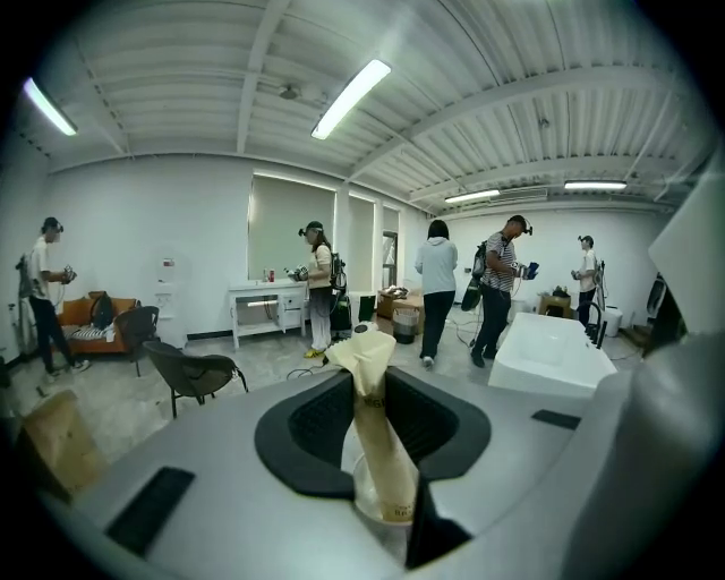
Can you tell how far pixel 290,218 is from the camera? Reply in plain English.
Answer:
It's about 2.7 m away.
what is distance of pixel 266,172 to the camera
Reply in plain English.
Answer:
Depth: 2.3 m.
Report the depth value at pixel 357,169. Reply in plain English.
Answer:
It's roughly 2.7 m from the lens.
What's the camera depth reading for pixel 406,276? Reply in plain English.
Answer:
The depth is 4.4 m.
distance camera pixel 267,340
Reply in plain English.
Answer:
Around 2.1 m.
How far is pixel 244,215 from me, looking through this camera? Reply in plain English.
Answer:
Roughly 2.1 m.
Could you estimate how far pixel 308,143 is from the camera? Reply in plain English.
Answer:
Depth: 2.0 m.
